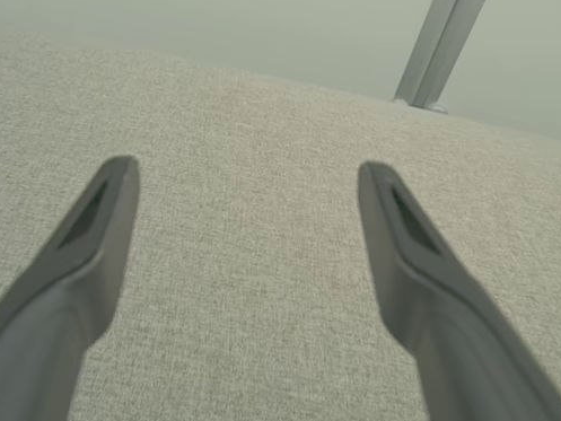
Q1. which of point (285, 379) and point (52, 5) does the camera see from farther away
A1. point (52, 5)

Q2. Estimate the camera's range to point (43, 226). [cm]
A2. around 24.8 centimetres

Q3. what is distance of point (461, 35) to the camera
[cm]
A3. around 71.6 centimetres

